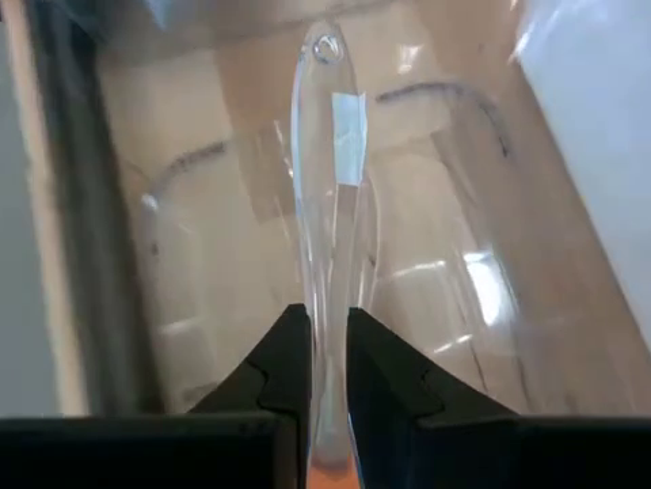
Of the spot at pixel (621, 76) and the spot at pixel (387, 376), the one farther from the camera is the spot at pixel (621, 76).
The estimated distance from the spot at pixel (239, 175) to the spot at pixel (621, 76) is 0.14 metres.
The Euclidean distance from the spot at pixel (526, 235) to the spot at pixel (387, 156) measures 0.05 metres.
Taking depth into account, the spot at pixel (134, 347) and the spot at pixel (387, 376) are 0.12 metres apart.
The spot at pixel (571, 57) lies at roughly 0.16 metres from the camera.
